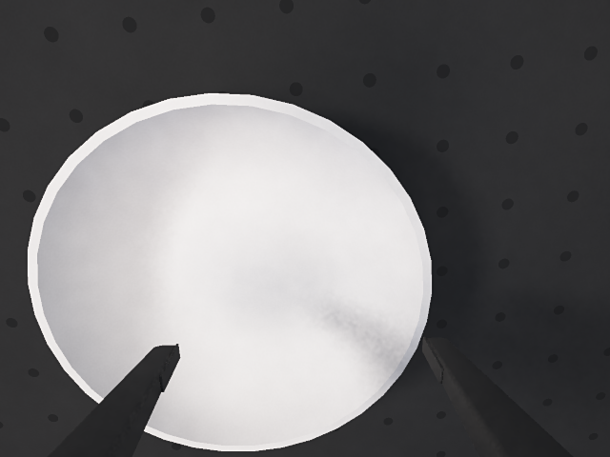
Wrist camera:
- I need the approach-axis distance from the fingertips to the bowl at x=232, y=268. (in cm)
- 4.6 centimeters.
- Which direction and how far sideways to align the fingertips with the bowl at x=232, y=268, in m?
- Left by 0.028 meters.
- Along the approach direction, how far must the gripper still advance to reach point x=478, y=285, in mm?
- 52 millimeters.
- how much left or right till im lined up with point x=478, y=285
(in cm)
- Right by 7.9 centimeters.
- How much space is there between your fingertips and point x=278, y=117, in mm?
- 70 millimeters.
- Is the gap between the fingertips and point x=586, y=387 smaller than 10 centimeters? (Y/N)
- N.
